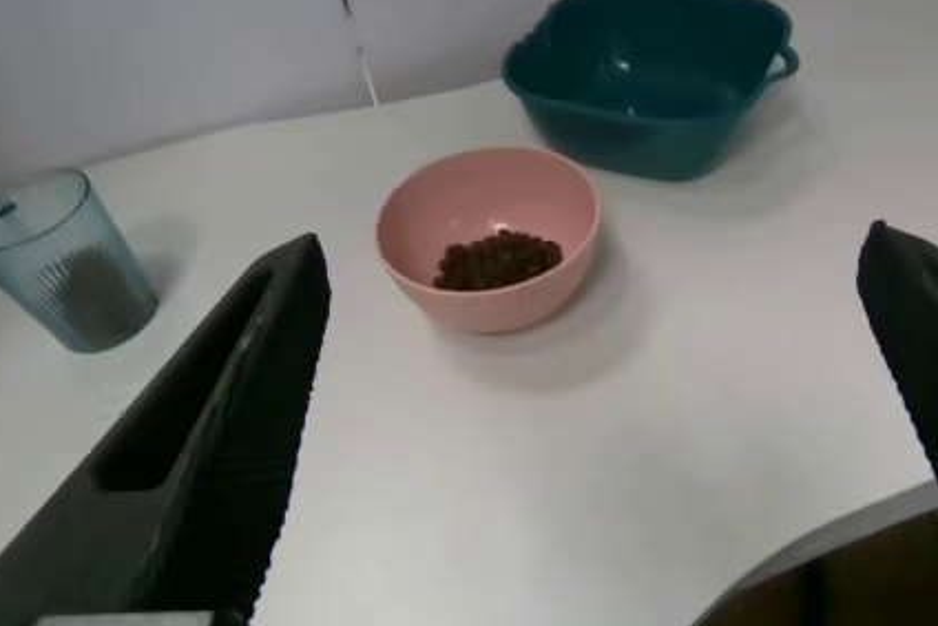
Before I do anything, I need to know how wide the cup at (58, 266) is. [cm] Looks like 7.8 cm.
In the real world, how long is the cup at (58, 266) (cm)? I'd put the cup at (58, 266) at 13.0 cm.
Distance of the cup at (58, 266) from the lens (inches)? The cup at (58, 266) sits about 17.6 in away.
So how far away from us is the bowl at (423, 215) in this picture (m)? The bowl at (423, 215) sits about 0.501 m away.
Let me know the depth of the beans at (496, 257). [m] Around 0.489 m.
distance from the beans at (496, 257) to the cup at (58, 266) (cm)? About 27.8 cm apart.
